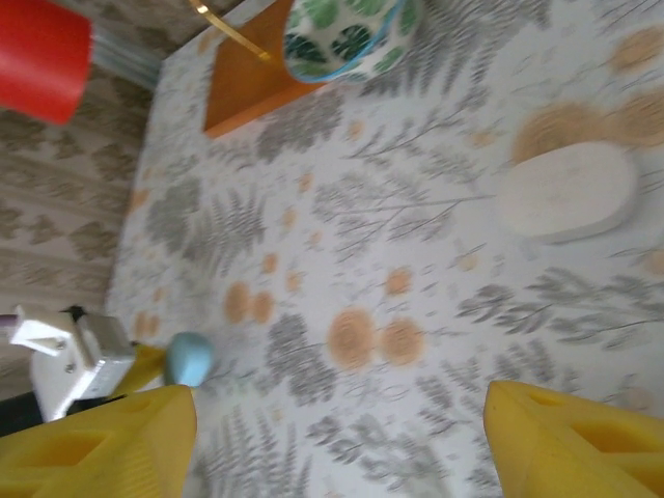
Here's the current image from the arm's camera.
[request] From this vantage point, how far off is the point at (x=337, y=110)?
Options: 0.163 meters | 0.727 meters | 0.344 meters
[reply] 0.344 meters
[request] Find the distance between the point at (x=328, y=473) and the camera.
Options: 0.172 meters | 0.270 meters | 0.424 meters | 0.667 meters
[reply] 0.270 meters
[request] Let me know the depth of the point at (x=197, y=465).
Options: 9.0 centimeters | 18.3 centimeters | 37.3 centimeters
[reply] 37.3 centimeters
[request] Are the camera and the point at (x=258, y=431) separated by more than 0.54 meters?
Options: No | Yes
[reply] No
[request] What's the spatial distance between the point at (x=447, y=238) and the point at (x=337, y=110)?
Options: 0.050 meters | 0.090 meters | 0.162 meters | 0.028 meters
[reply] 0.162 meters
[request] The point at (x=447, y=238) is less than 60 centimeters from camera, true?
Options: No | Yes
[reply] Yes
